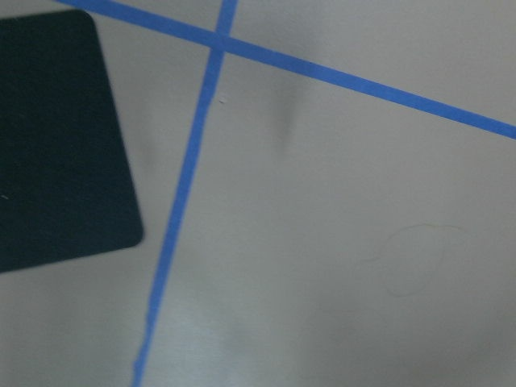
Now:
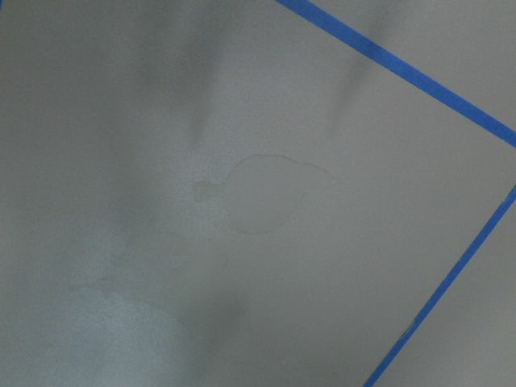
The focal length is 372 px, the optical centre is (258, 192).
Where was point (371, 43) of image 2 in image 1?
[485, 119]
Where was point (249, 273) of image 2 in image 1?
[409, 332]
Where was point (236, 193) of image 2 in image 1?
[392, 265]
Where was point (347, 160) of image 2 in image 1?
[479, 216]
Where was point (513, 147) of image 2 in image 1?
out of view
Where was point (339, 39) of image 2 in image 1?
[460, 122]
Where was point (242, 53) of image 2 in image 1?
[385, 153]
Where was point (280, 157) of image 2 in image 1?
[424, 227]
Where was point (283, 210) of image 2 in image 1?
[432, 271]
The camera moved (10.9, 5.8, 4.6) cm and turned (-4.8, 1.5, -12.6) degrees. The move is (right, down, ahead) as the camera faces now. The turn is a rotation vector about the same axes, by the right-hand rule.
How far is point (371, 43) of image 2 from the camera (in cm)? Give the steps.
Match in image 1: (485, 119)
Lens distortion: small
Without the rotation = (485, 119) rotated by (4.8, -1.5, 12.6) degrees = (489, 138)
Disparity in x = 489 - 371 = 118 px
Pixels from centre = 489 - 258 = 231 px
Depth = (focal length × move right - pixels from centre × move ahead) / disparity = (372 × 10.9 - 231 × 4.6) / 118 = (4054.8 - 1062.6) / 118 = 2992.2 / 118 = 25.4 cm
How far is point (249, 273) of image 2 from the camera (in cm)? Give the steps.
Match in image 1: (409, 332)
Lens distortion: small
Without the rotation = (409, 332) rotated by (4.8, -1.5, 12.6) degrees = (364, 324)
Disparity in x = 364 - 249 = 115 px
Pixels from centre = 364 - 258 = 106 px
Depth = (focal length × move right - pixels from centre × move ahead) / disparity = (372 × 10.9 - 106 × 4.6) / 115 = (4054.8 - 487.6) / 115 = 3567.2 / 115 = 31.0 cm
